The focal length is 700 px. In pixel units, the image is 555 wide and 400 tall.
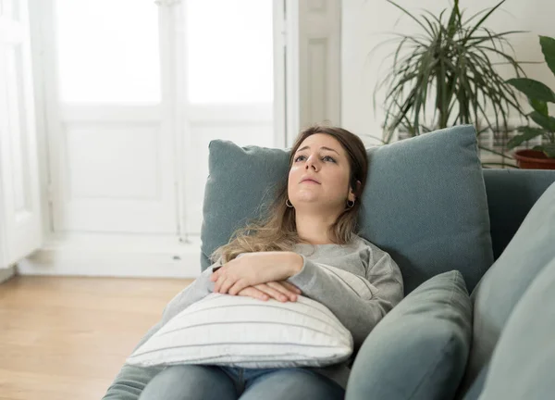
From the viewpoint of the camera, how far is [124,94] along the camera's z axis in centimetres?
363

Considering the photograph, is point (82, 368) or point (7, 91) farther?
point (7, 91)

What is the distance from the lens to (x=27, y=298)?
3271 millimetres

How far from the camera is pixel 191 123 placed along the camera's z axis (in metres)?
3.60

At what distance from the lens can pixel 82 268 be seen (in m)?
3.62

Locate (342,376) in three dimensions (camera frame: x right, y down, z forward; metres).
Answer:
(0.13, 0.34, 1.33)

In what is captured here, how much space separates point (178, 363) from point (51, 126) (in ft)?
8.73

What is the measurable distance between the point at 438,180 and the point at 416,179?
0.05m

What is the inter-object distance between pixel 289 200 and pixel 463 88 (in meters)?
0.95

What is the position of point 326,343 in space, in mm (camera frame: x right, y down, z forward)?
(87, 256, 1243)

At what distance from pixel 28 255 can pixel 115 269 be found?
435 mm

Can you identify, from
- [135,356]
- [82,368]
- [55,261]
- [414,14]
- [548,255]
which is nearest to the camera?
[548,255]

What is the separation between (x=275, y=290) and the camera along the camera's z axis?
4.54 ft

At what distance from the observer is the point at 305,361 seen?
4.14ft

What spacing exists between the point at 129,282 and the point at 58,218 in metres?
0.61

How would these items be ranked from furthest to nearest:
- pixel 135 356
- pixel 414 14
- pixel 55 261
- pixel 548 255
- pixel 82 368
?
pixel 55 261, pixel 414 14, pixel 82 368, pixel 135 356, pixel 548 255

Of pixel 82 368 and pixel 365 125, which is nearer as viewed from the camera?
pixel 82 368

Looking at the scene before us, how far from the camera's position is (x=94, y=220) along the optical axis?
3.75 m

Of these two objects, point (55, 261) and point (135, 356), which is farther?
point (55, 261)

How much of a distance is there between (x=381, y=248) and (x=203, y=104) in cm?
205

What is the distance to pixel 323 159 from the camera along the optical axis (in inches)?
70.2

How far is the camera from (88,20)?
3611mm

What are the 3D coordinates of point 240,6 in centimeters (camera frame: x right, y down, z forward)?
(-18, -97, 349)
